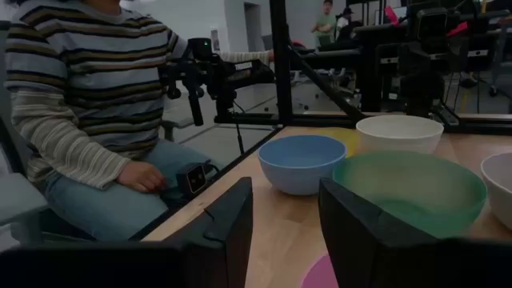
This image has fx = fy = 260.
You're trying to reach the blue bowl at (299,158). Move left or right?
right
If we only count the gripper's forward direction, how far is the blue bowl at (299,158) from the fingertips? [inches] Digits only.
14.6
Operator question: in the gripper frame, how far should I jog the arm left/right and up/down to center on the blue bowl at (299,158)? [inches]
2.8 to the right; 5.9 down
